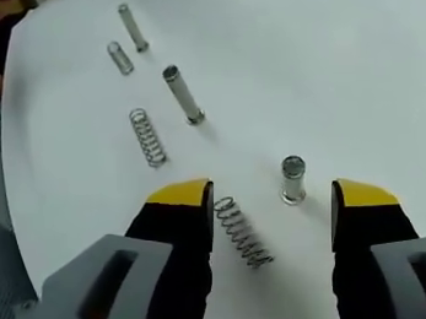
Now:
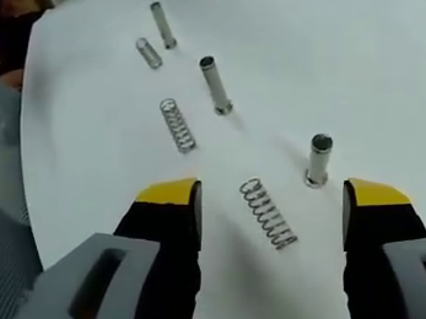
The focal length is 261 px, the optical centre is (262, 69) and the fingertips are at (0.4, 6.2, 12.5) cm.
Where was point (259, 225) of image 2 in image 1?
[234, 244]
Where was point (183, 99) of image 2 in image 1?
[153, 109]
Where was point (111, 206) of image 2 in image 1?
[88, 222]
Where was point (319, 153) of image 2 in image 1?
[291, 179]
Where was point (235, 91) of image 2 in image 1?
[207, 98]
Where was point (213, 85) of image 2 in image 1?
[179, 95]
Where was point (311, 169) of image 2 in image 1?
[286, 189]
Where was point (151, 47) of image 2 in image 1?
[123, 51]
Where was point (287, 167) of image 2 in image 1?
[263, 182]
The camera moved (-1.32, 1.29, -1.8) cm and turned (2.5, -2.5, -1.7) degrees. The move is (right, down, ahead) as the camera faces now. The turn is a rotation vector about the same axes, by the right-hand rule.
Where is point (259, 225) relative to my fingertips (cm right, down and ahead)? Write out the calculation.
Match in image 1: (234, 244)
Lens distortion: too large to triangulate
Estimated depth ~ 15.4 cm
Right of the camera ~ -0.2 cm
Down from the camera ~ 10.5 cm
Offset = (right, down, depth) - fingertips = (-0.2, 10.5, 15.4) - (0.4, 6.2, 12.5) = (-0.6, 4.3, 2.9) cm
Between the fingers? no
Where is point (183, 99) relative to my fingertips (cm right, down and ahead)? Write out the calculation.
Match in image 1: (153, 109)
Lens distortion: too large to triangulate
Estimated depth ~ 23.8 cm
Right of the camera ~ -7.5 cm
Down from the camera ~ 2.9 cm
Offset = (right, down, depth) - fingertips = (-7.5, 2.9, 23.8) - (0.4, 6.2, 12.5) = (-7.9, -3.3, 11.3) cm
Between the fingers? no
